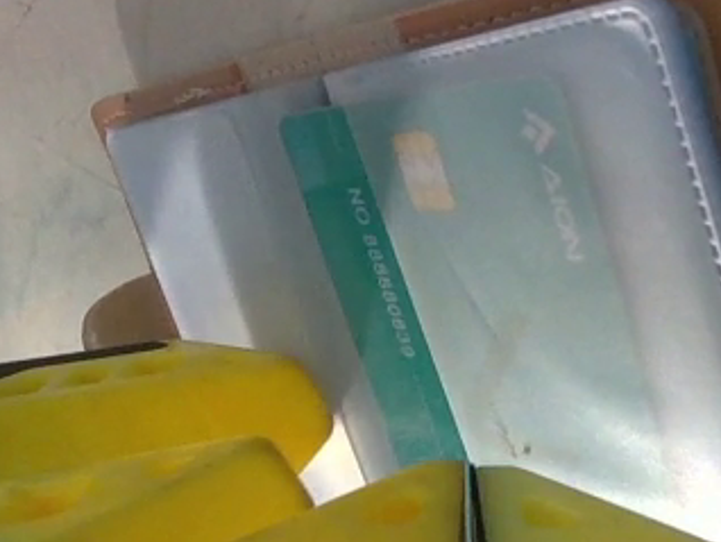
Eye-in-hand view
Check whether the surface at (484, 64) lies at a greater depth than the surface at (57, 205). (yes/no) No.
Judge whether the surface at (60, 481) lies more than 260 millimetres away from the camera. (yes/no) No.
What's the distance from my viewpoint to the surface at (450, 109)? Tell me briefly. About 107 millimetres.
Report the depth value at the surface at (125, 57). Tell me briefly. It's roughly 188 millimetres from the lens.
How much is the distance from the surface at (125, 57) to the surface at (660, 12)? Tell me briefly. It comes to 134 millimetres.
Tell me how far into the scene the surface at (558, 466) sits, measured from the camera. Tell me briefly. Somewhere near 120 millimetres.
